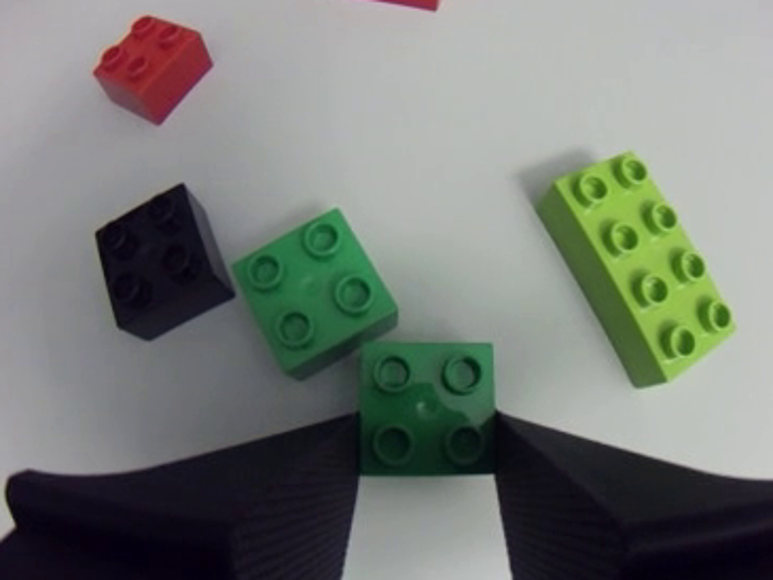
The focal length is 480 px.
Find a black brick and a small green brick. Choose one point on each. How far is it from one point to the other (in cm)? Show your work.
Black brick: pixel (166, 261), depth: about 11.0 cm
Small green brick: pixel (314, 288), depth: about 11.3 cm
Gap across the image: about 4.1 cm
Depth gap = 11.3 - 11.0 = 0.3 cm
Distance = sqrt(gap across the image^2 + depth gap^2) = sqrt(4.1^2 + 0.3^2) = 4.1 cm
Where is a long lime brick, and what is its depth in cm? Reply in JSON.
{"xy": [642, 263], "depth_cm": 12.3}
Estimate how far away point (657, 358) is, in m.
0.117
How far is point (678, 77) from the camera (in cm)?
17.0
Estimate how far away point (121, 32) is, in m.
0.154
